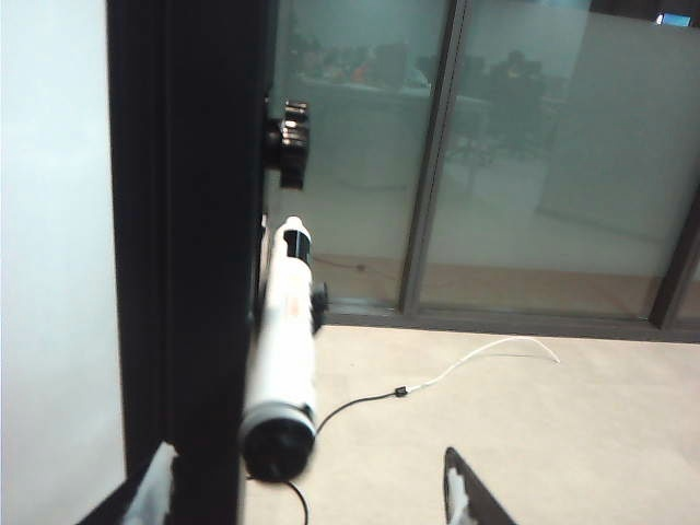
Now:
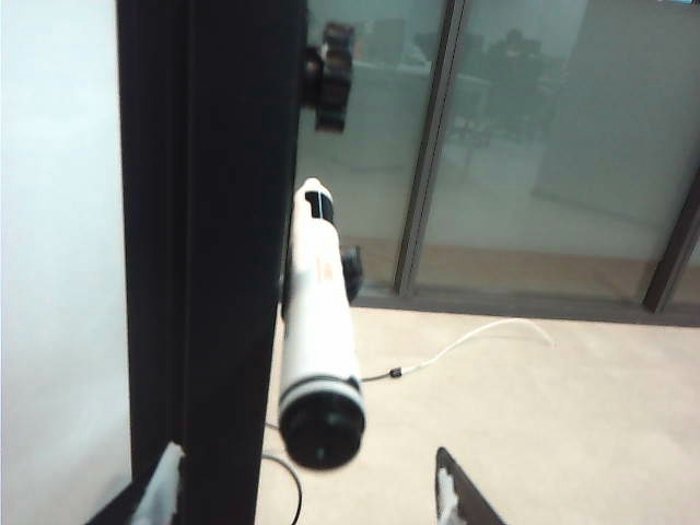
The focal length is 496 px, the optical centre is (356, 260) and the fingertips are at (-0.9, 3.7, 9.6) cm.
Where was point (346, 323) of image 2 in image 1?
[307, 354]
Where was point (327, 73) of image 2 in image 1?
[285, 144]
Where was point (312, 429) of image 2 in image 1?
[269, 449]
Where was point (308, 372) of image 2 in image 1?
[267, 399]
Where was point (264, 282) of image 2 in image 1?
[235, 319]
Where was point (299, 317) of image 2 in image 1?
[263, 350]
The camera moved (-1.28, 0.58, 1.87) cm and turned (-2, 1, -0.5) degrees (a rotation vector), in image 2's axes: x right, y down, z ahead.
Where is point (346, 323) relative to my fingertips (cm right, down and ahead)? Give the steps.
Match in image 1: (307, 354)
Lens distortion: small
Corrected for the turn = (307, 354) rotated by (2, -1, 0.5) degrees = (298, 336)
Disparity in x = 298 - 346 = -48 px
Pixels from centre = 298 - 356 = -58 px
Depth = (focal length × move right - pixels from centre × move ahead) / disparity = (496 × (-1.28) - (-58) × 1.87) / (-48) = (-634.88 - (-108.46)) / (-48) = -526.42 / (-48) = 11.0 cm
Right of the camera = (x - centre x) × depth / focal length = (346 - 356) × 11.0 / 496 = -0.2 cm
Down from the camera = (y - centre y) × depth / focal length = (323 - 260) × 11.0 / 496 = 1.4 cm
From the fingertips = (right, down, depth) - fingertips = (-0.2, 1.4, 11.0) - (-0.9, 3.7, 9.6) = (0.7, -2.3, 1.4) cm
Would the fingertips close on that exact spot? no
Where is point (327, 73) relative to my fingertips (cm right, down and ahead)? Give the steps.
Match in image 1: (285, 144)
Lens distortion: small
Corrected for the turn = (285, 144) rotated by (2, -1, 0.5) degrees = (277, 125)
Disparity in y = 125 - 73 = 52 px
Pixels from centre = 125 - 260 = -135 px
Depth = (focal length × move down - pixels from centre × move ahead) / disparity = (496 × 0.58 - (-135) × 1.87) / 52 = (287.68 - (-252.45)) / 52 = 540.13 / 52 = 10.4 cm
Right of the camera = (x - centre x) × depth / focal length = (327 - 356) × 10.4 / 496 = -0.6 cm
Down from the camera = (y - centre y) × depth / focal length = (73 - 260) × 10.4 / 496 = -3.9 cm
From the fingertips = (right, down, depth) - fingertips = (-0.6, -3.9, 10.4) - (-0.9, 3.7, 9.6) = (0.3, -7.6, 0.8) cm
Would the fingertips close on that exact spot? no
